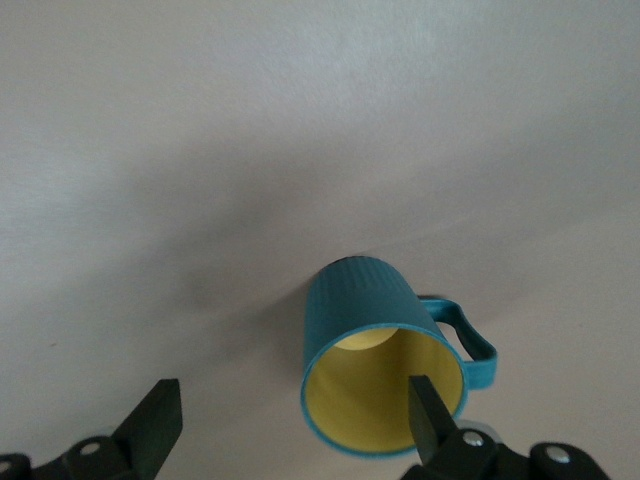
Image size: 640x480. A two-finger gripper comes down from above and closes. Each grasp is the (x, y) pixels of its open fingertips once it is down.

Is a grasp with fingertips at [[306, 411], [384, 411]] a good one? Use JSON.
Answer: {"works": false, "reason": "finger_hits_object"}

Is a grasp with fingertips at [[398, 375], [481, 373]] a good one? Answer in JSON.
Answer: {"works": true}

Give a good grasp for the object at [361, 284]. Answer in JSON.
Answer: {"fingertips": [[305, 322], [406, 414]]}

